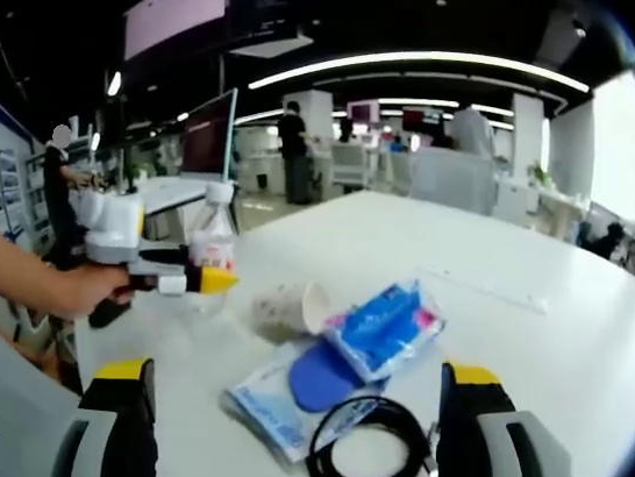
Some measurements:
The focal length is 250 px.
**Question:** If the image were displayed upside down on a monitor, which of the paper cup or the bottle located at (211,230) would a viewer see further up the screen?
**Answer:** the paper cup

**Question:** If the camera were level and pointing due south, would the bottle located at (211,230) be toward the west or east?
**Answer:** east

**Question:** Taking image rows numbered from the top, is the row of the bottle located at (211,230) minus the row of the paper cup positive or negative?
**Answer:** negative

